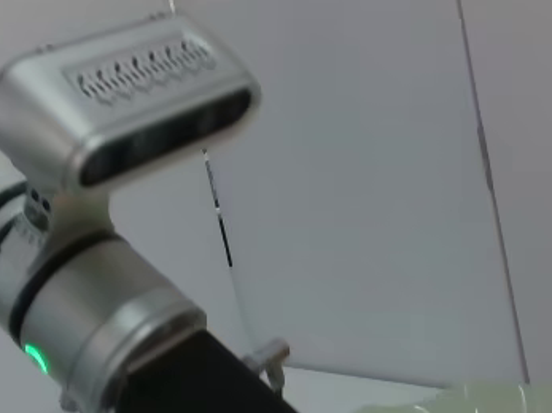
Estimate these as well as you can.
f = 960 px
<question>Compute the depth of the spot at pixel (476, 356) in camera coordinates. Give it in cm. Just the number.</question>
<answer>77.0</answer>
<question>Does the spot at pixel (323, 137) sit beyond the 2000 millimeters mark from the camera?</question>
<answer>no</answer>
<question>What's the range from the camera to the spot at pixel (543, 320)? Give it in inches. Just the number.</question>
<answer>27.8</answer>
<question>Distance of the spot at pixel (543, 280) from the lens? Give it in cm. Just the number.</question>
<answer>69.6</answer>
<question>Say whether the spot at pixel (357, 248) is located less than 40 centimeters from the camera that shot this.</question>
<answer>no</answer>
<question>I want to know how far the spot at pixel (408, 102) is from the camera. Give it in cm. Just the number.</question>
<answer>76.6</answer>
